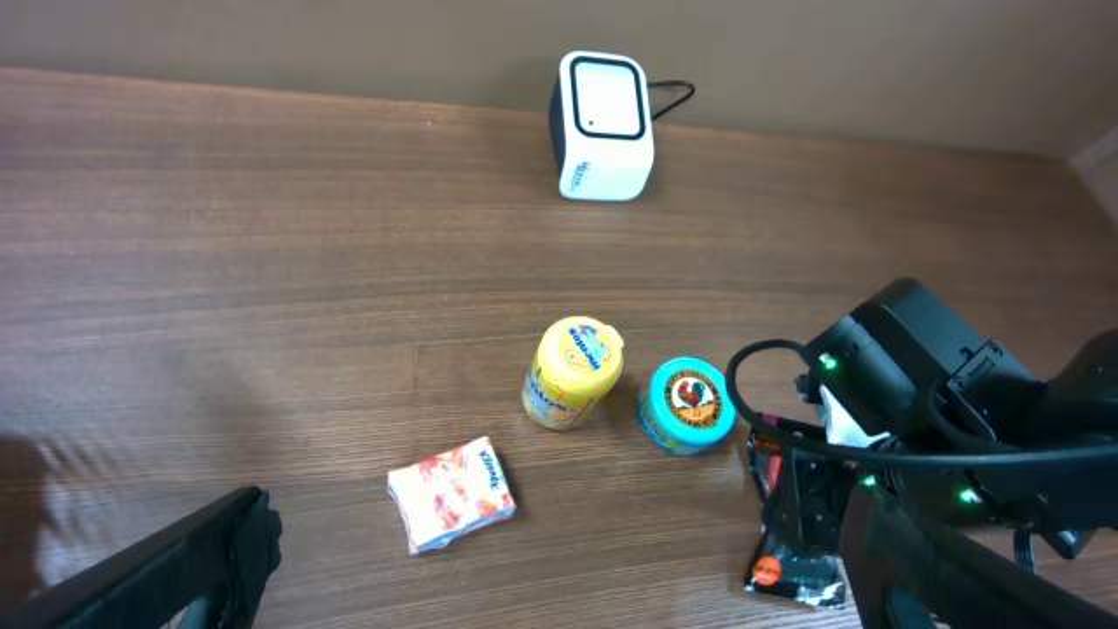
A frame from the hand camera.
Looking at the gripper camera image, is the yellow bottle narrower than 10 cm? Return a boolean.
True
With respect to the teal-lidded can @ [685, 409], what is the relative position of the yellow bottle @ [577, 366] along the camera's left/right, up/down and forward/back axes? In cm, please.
Left by 8.5 cm / up by 4.0 cm / back by 6.8 cm.
